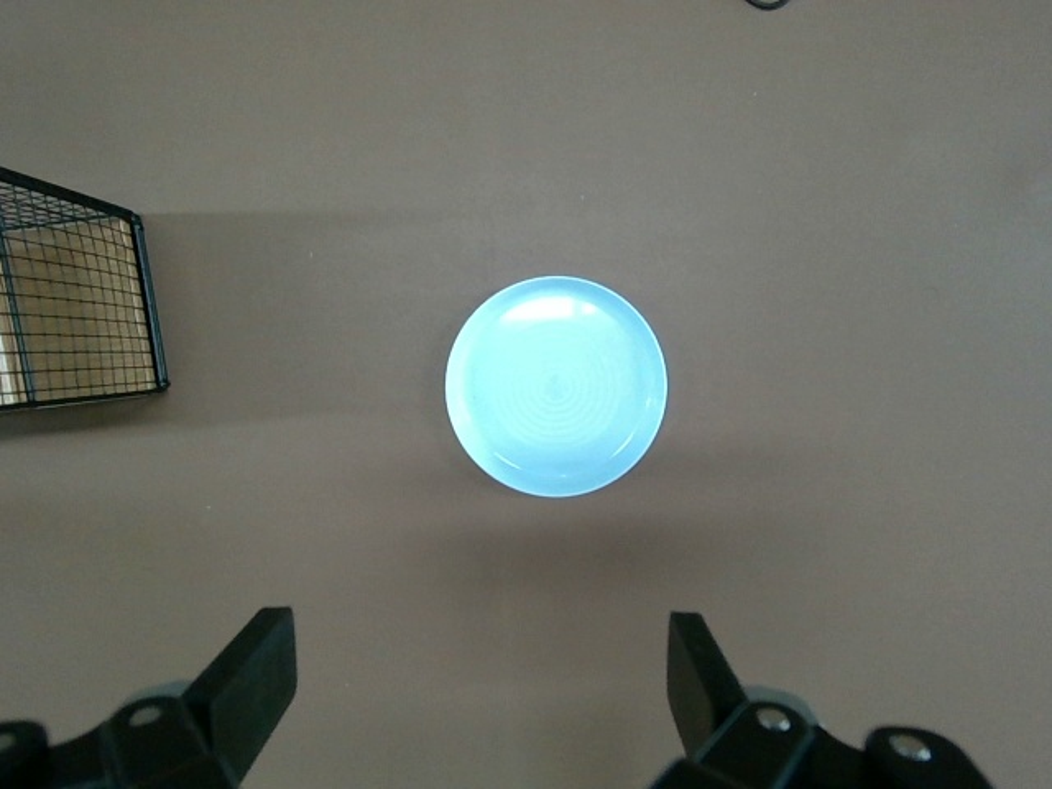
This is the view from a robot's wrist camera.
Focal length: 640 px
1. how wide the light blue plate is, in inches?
7.2 inches
